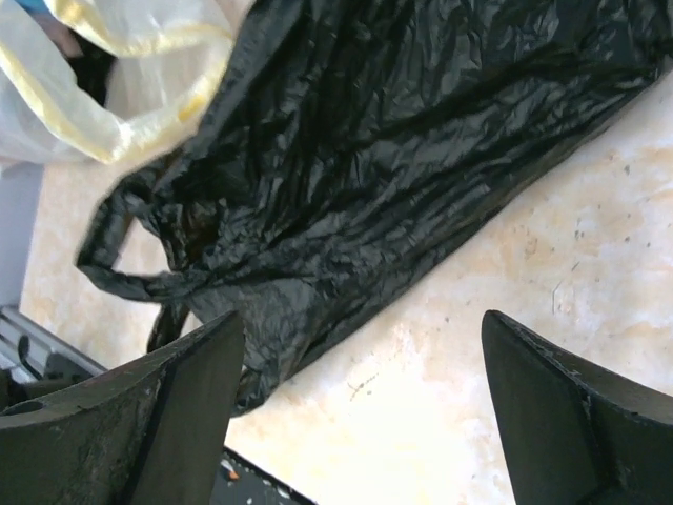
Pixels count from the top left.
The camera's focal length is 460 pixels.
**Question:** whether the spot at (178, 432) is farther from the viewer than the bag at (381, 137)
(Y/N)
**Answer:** N.

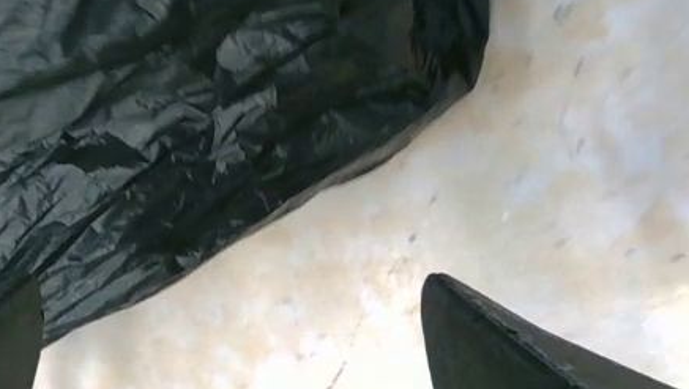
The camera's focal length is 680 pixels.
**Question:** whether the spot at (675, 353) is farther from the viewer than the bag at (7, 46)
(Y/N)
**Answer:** Y.

